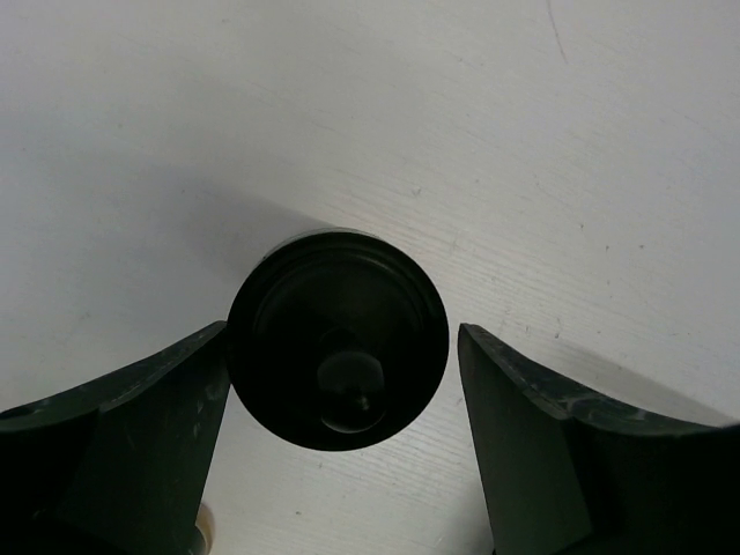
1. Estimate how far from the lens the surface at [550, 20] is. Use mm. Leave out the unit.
226
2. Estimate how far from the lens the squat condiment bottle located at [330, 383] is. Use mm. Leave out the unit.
93
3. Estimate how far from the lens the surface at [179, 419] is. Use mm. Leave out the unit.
106
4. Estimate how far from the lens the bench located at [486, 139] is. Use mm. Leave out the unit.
230
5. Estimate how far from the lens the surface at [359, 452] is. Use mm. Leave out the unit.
242
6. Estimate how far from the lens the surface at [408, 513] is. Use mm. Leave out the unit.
249
